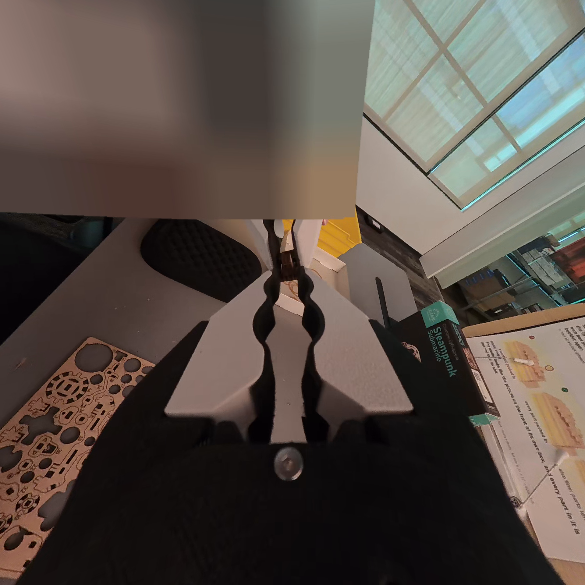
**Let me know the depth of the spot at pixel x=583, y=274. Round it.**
It's 294 centimeters away.

